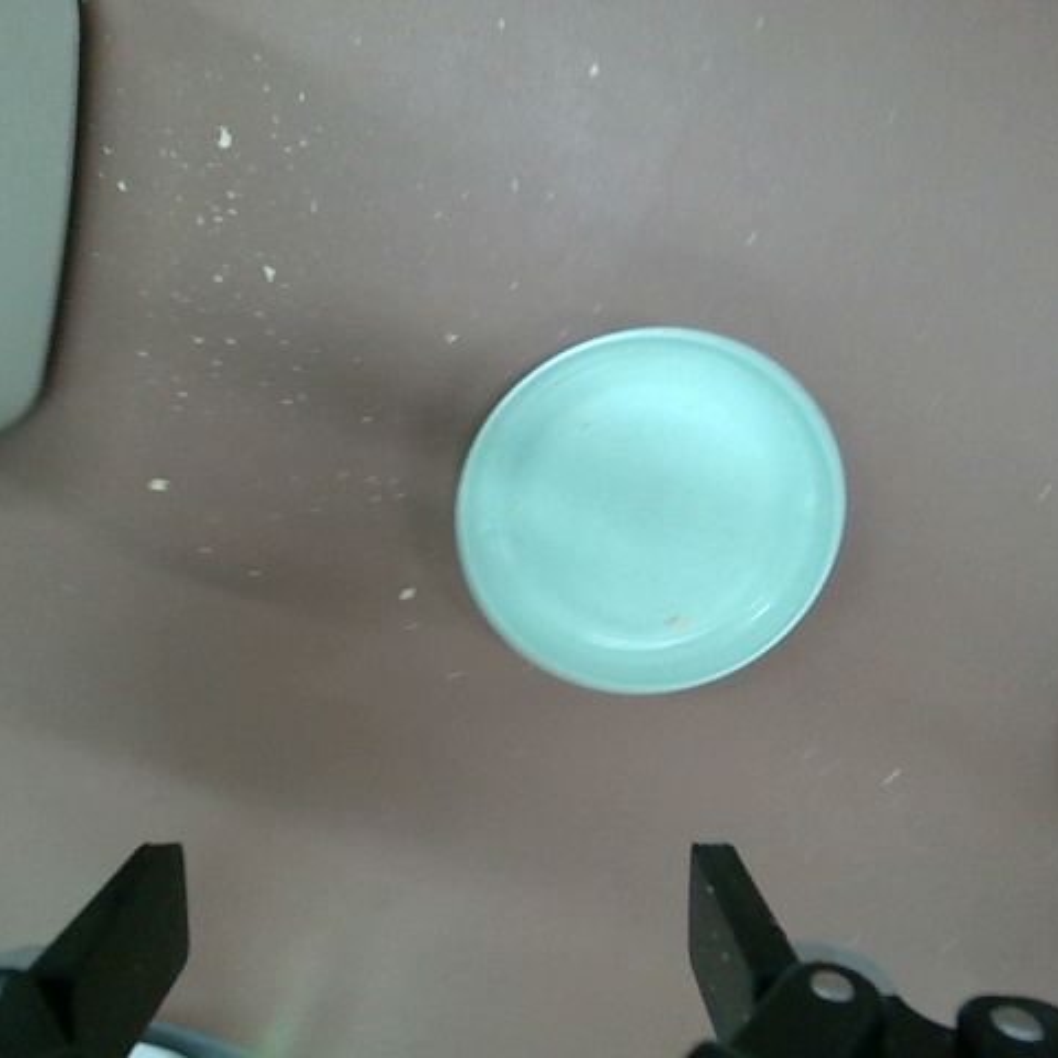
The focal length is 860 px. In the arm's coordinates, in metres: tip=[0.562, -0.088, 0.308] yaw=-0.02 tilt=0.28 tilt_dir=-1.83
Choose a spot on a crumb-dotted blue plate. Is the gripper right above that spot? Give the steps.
Crumb-dotted blue plate: pixel (651, 490)
Where the gripper would land: (511, 451)
Error right in the picture ~ 0.074 m
Error up in the picture ~ -0.024 m
Picture right, in the arm's axes = (cos(yaw), sin(yaw)) = (cos(-0.02), sin(-0.02)) = (1.000, -0.020)
Picture up, in the arm's axes = (-sin(yaw), cos(yaw)) = (0.020, 1.000)
Move = error right * picture right + error up * picture up = 0.074 * (1.000, -0.020) + (-0.024) * (0.020, 1.000) = (0.074, -0.025) m
New position = tip + move = (0.562, -0.088) + (0.074, -0.025) = (0.636, -0.113) m
Distance to move = sqrt(0.074**2 + (-0.025)**2) = 0.078 m
Lined up (within 0.02 m)? 0.078 >= 0.02, so no
